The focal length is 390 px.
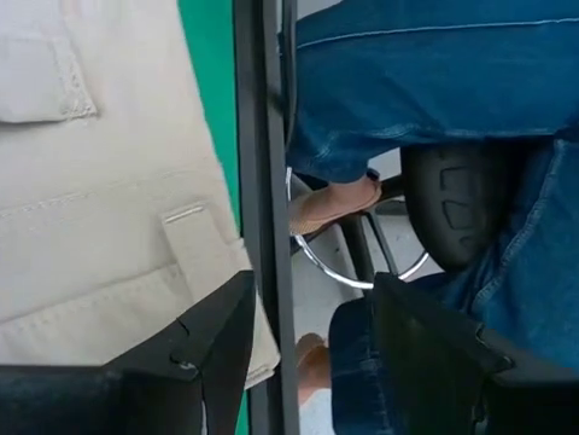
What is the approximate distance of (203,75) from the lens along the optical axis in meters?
0.152

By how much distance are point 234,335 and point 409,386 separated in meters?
0.038

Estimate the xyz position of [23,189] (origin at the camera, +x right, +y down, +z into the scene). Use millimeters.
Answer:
(-85, -9, 119)

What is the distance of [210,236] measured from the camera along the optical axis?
0.472 feet

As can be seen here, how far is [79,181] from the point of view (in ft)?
0.417

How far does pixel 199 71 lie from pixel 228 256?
0.073 metres

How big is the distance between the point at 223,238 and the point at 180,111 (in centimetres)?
5.1

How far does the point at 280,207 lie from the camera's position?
15.8cm

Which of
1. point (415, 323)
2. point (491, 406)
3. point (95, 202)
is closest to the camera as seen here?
point (491, 406)

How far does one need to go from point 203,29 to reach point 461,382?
15.0 centimetres

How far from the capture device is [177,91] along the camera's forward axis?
0.147 meters

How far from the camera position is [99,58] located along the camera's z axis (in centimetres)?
13.6

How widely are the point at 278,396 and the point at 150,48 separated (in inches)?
5.52

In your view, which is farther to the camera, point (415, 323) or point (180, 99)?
point (180, 99)

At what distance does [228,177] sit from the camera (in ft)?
0.495

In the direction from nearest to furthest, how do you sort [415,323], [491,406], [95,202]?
[491,406] → [415,323] → [95,202]

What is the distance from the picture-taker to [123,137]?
136 millimetres

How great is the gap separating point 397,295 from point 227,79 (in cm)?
11.1

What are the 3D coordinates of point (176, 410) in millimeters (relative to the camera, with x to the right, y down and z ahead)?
(-14, 24, 48)

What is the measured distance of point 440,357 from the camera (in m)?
0.069

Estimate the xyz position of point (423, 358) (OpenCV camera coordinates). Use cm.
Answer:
(2.5, 2.7, 7.5)

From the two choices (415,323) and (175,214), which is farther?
(175,214)
